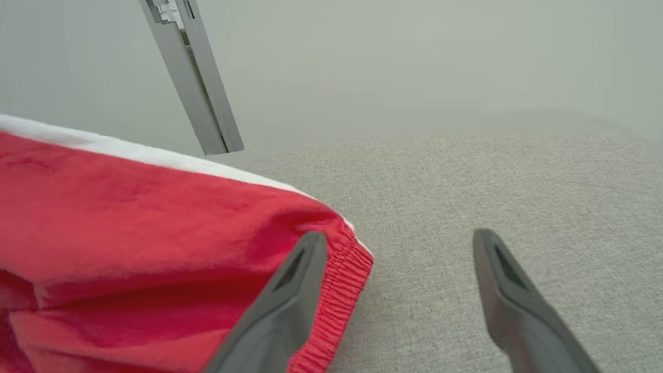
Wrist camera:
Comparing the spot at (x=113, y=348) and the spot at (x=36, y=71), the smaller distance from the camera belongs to the spot at (x=113, y=348).
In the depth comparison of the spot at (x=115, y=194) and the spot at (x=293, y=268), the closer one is the spot at (x=293, y=268).
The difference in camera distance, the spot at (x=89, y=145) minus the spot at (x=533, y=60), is -484 millimetres.
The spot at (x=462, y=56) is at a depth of 654 millimetres.
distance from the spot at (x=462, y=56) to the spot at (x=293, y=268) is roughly 664 millimetres
